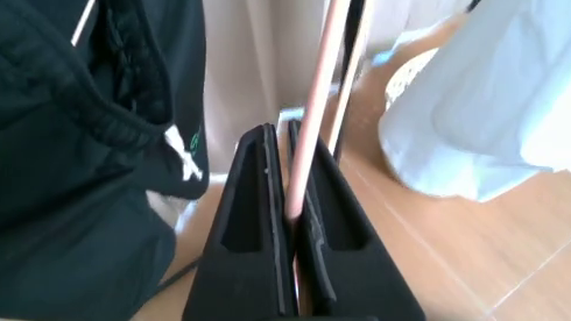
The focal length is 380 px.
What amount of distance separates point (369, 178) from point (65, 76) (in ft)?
3.758

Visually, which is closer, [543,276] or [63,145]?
[63,145]

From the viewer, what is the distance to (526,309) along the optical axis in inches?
41.89

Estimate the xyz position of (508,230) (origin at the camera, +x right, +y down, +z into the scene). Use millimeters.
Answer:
(652, 206, 1176)

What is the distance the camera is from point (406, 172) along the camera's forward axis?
3.818 ft

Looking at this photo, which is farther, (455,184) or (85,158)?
(455,184)

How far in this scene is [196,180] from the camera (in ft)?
1.756

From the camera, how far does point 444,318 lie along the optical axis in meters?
1.070

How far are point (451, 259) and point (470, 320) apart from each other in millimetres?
163

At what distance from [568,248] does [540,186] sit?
0.640 ft

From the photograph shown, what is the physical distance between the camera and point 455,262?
1.142m

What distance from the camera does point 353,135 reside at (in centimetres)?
137.6

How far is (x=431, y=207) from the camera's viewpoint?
123.8 cm

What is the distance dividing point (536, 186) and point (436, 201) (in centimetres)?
30.2

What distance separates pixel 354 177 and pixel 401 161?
0.196 meters

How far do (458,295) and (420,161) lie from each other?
1.277ft

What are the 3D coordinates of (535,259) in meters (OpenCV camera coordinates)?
(0.696, 0.278, 1.128)

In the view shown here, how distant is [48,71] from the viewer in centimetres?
23.5

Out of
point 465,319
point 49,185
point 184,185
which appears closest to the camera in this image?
point 49,185

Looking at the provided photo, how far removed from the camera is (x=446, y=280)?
1.117 m

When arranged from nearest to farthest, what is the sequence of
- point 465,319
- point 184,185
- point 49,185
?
point 49,185
point 184,185
point 465,319

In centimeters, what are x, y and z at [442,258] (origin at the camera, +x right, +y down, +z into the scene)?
(45.2, 28.4, 115.0)
